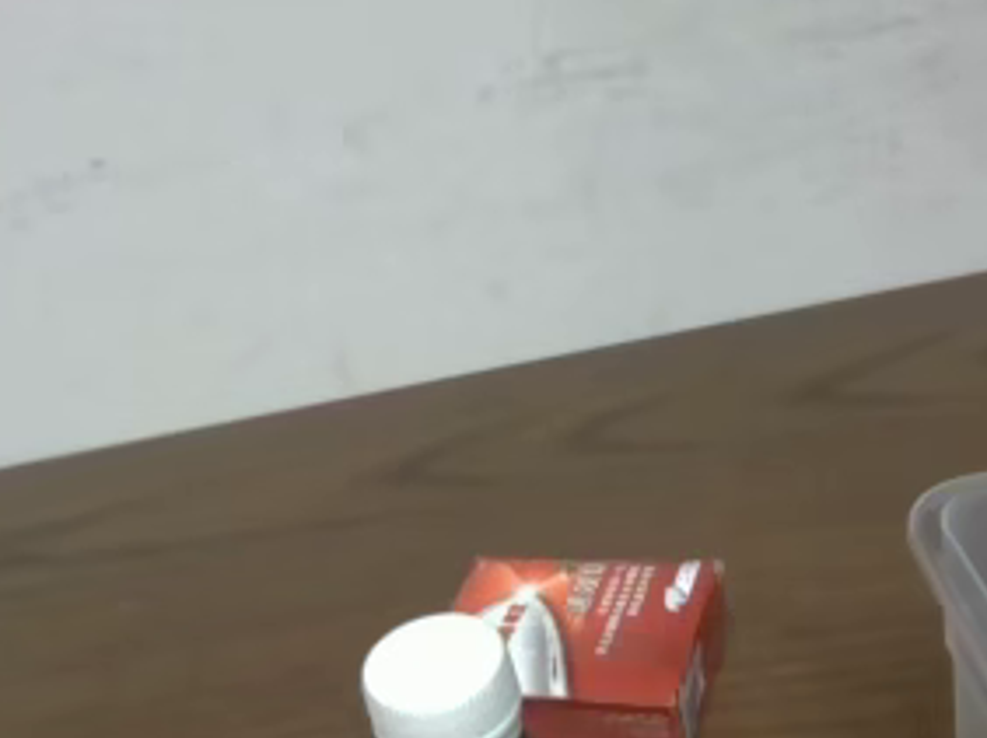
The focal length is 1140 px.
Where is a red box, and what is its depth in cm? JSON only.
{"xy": [610, 624], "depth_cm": 35.1}
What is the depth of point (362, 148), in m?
0.544
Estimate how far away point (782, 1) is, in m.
0.534
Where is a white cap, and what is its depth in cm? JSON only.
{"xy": [439, 669], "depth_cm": 22.2}
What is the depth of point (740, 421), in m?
0.520
